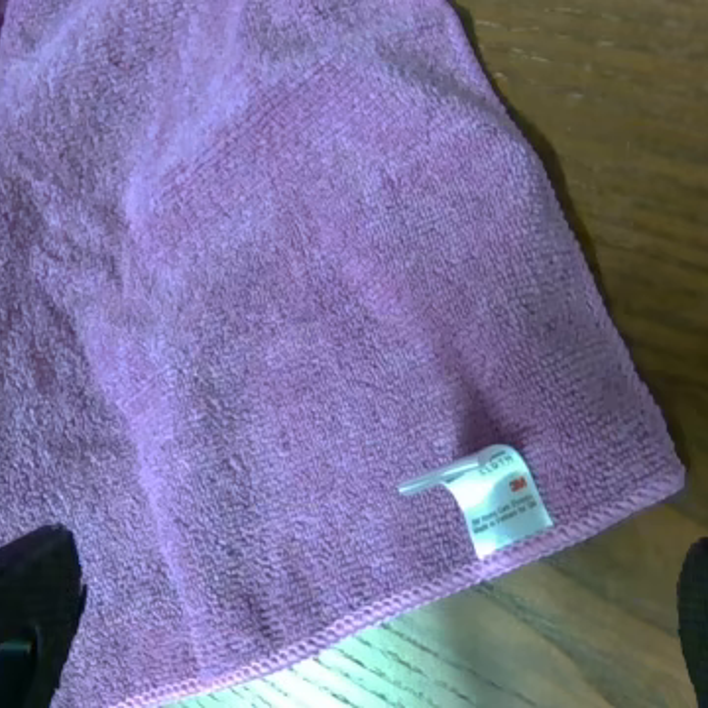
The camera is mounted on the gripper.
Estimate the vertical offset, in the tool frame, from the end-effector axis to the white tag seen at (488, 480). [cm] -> 2.0 centimetres down
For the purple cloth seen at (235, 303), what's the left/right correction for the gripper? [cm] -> 4.1 centimetres to the left
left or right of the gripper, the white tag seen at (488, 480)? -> right
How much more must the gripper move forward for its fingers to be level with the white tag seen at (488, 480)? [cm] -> 5.4 centimetres
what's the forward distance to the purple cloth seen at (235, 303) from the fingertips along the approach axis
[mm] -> 101 millimetres
